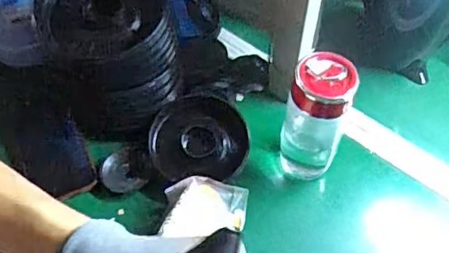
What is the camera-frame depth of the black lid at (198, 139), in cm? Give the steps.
Edges: (147, 138), (249, 138)
Actual size across the line of sight ≈ 12.5 cm
Size in the image = 249 − 147 = 102 px
Focal length ≈ 510 px
Depth = focal length × actual size ÷ size in the image = 510 × 12.5 ÷ 102 = 62.5 cm
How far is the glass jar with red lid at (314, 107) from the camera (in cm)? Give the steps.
Edges: (334, 52), (292, 177)
Actual size across the line of sight ≈ 15.3 cm
Size in the image = √((334 − 292)² + (177 − 52)²) = 132 px
Depth = focal length × actual size ÷ size in the image = 510 × 15.3 ÷ 132 = 59.1 cm
